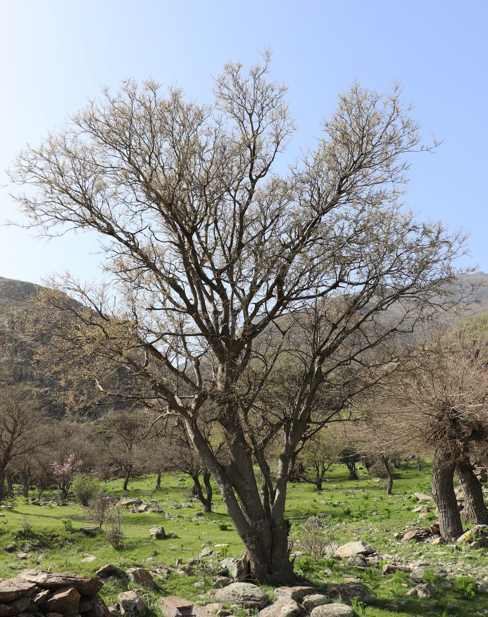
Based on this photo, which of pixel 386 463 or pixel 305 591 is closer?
pixel 305 591

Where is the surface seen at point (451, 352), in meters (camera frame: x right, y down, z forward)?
(5.99, 1.28, 12.27)

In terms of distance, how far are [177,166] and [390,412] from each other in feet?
39.1

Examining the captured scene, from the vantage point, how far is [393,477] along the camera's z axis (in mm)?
38812

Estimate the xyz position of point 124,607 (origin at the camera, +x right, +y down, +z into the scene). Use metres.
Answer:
(-2.40, 6.02, 8.55)

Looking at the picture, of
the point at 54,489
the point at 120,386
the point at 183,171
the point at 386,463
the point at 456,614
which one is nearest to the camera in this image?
the point at 456,614

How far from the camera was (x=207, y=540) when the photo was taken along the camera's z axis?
19141mm

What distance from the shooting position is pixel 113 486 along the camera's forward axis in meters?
49.0

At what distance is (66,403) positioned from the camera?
11.6m

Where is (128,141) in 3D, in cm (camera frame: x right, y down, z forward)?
(-313, -455, 1155)

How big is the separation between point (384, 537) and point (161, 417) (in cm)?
1163

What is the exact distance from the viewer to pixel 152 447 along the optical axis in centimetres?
3681

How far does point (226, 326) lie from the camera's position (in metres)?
11.8

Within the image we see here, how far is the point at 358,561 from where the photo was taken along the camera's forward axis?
1283cm

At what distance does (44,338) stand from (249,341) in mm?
6674

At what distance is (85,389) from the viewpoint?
37.2ft

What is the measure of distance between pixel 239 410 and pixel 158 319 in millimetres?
3519

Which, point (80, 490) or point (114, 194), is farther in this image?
point (80, 490)

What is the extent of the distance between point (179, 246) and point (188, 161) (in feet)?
7.65

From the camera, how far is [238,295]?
12055 millimetres

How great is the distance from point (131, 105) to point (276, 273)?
610 centimetres

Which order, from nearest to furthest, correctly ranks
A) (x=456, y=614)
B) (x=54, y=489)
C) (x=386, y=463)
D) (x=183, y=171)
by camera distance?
(x=456, y=614) → (x=183, y=171) → (x=386, y=463) → (x=54, y=489)

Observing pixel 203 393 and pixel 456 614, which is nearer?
pixel 456 614
